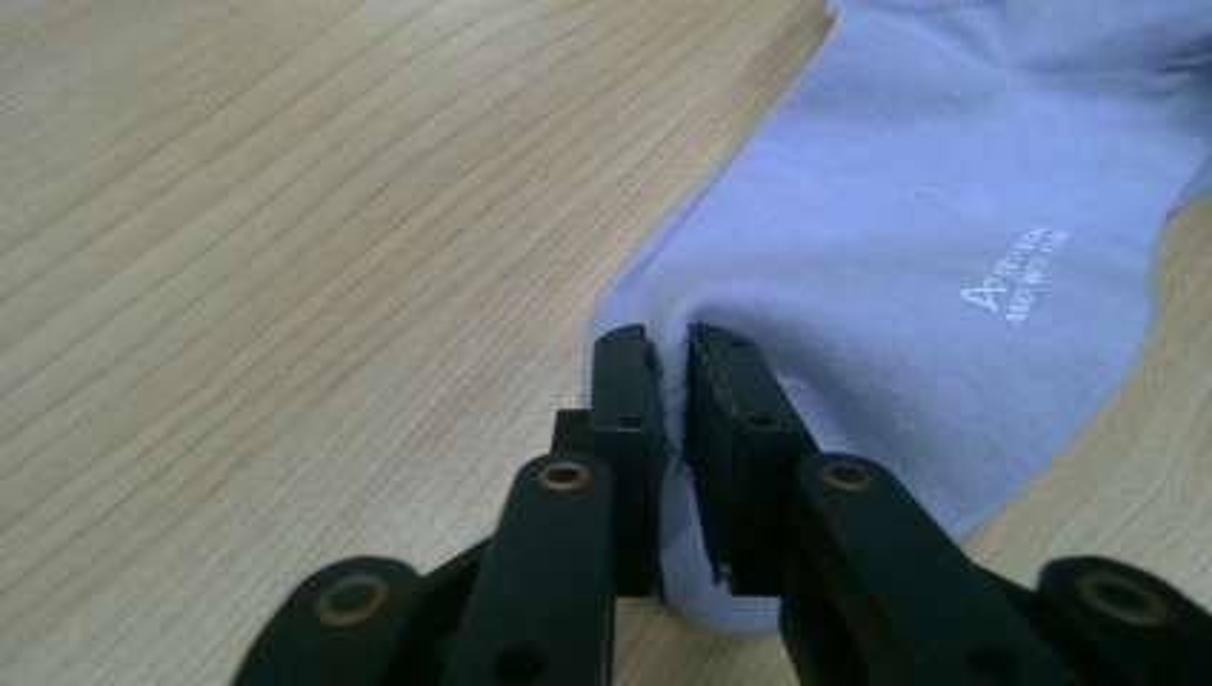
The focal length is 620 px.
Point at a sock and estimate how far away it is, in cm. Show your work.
Position in the image: (916, 235)
Edge pixels: (783, 96), (1125, 373)
Size in the image = √((1125 - 783)² + (373 - 96)²) = 440 px
Physical size ≈ 8.2 cm
Distance from the camera = focal length · physical size / size in the image = 620 · 8.2 / 440 = 11.6 cm
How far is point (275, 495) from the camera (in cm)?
11.7
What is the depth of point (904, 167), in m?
0.12
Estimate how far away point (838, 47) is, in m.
0.13
